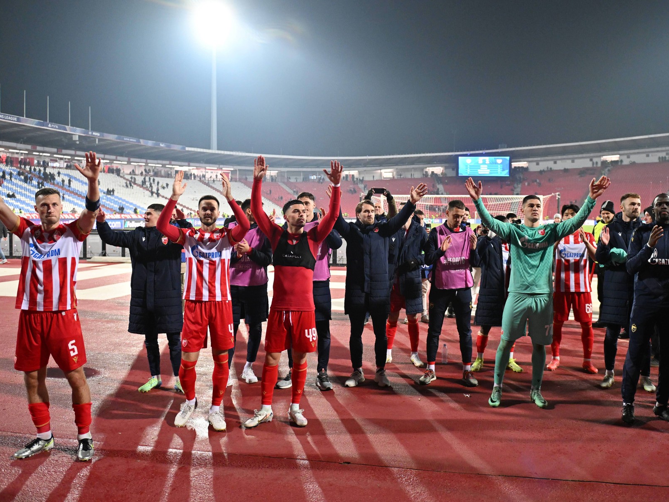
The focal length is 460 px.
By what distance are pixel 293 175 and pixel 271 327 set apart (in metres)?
62.9

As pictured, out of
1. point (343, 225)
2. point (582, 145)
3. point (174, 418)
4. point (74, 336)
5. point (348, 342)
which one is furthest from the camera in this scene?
point (582, 145)

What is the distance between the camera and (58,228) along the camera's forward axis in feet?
12.1

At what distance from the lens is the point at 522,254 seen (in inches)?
195

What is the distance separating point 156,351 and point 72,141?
47.5 m

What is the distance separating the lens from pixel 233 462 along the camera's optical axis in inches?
136

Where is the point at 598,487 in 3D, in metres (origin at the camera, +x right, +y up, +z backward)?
(1.79, -1.60, -3.20)

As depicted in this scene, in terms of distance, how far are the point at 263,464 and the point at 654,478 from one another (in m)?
2.77

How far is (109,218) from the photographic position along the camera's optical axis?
27.8 m

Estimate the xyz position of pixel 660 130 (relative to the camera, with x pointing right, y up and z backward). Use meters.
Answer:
(41.95, 15.53, -61.03)

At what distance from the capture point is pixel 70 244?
370 centimetres

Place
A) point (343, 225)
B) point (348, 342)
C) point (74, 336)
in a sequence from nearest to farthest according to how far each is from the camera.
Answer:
point (74, 336), point (343, 225), point (348, 342)

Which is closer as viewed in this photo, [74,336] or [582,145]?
[74,336]

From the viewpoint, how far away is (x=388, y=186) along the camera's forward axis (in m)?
59.3

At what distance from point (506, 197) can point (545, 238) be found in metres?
43.3

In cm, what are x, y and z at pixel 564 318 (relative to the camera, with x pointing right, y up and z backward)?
(301, -88, -618)

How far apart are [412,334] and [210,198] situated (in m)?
3.49

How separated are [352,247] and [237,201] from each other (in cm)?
144

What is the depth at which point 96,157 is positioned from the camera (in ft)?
11.9

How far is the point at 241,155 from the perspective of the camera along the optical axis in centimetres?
5741

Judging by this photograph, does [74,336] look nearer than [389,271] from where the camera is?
Yes

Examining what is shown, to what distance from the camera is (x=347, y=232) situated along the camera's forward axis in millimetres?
5343
